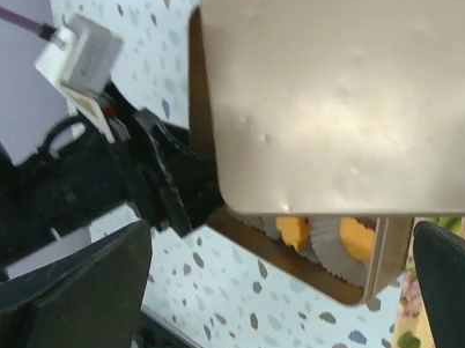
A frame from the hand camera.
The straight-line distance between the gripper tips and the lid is 4.8in.
